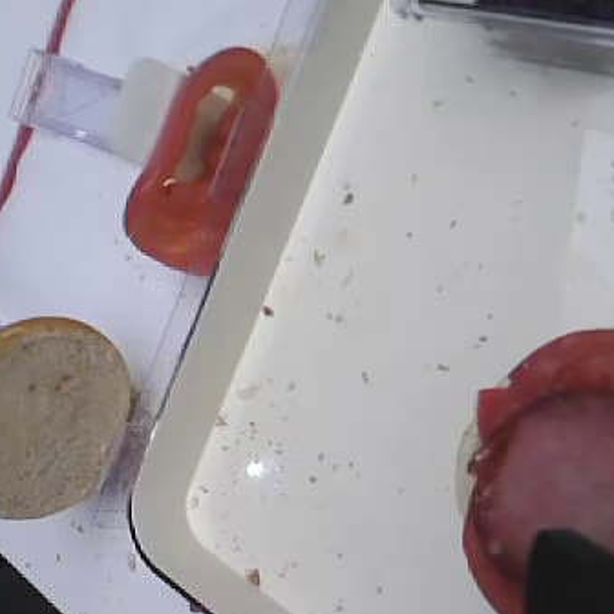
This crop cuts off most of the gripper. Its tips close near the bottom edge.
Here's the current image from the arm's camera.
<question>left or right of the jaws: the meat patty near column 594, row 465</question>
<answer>right</answer>
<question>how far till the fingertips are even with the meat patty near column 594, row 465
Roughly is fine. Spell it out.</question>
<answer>eleven centimetres</answer>
